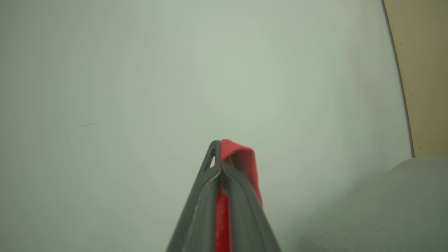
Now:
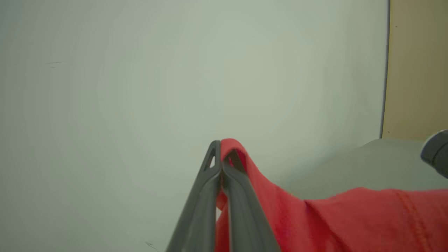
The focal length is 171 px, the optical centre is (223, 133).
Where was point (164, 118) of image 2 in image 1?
[179, 160]
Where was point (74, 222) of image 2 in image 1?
out of view
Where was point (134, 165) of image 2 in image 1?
[153, 209]
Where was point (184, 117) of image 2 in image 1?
[197, 156]
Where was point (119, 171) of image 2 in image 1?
[139, 216]
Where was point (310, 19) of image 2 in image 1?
[307, 50]
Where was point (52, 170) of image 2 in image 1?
[79, 219]
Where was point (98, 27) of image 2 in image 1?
[119, 88]
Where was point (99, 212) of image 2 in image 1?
out of view
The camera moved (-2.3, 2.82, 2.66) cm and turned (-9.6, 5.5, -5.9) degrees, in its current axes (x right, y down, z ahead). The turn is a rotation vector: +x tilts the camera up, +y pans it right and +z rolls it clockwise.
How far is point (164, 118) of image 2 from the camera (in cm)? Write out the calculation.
Same point in image 1: (179, 160)
Lens distortion: small
Corrected for the turn = (179, 160) rotated by (9.6, -5.5, 5.9) degrees = (160, 126)
Shift in y = 126 - 118 = 8 px, too small to triangulate
Depth: about 64.0 cm
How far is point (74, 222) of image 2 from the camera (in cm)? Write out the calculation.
Same point in image 1: out of view, so can't triangulate
Depth: about 53.6 cm
